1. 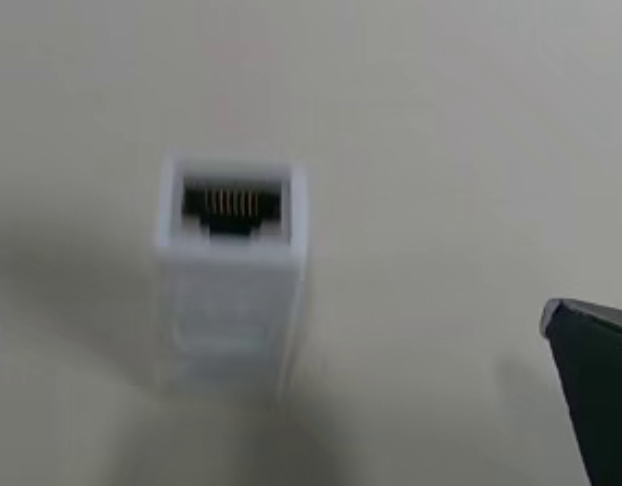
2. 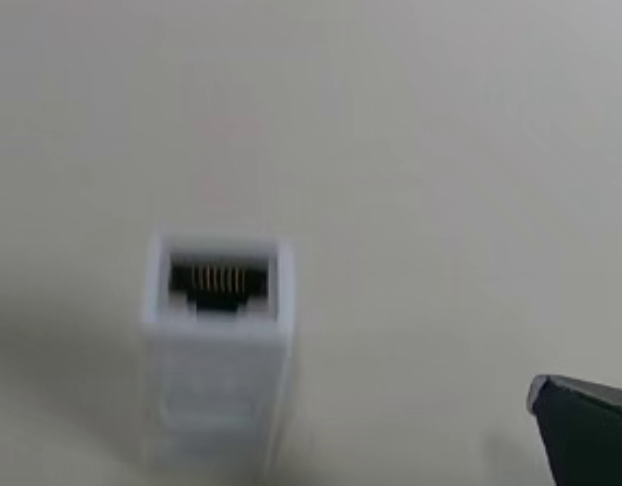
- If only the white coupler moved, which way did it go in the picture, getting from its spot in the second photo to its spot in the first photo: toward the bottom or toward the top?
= toward the top
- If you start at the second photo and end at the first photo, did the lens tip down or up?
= down
